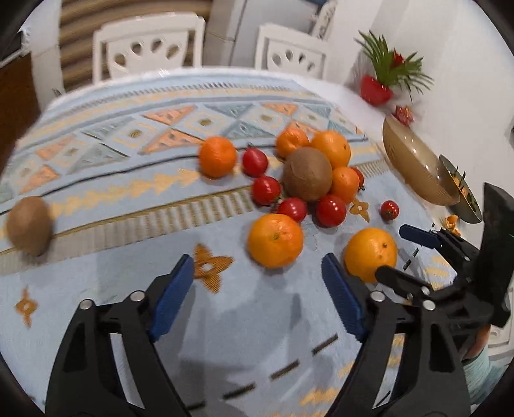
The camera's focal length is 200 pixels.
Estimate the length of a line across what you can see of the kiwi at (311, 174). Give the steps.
True size ≈ 5.0 cm
Endpoints: (283, 171), (331, 177)
Size in pixels = sqrt((331 - 283)^2 + (177 - 171)^2) = 48 px
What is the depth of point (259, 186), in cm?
18.3
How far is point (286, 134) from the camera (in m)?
0.231
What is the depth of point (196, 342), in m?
0.112
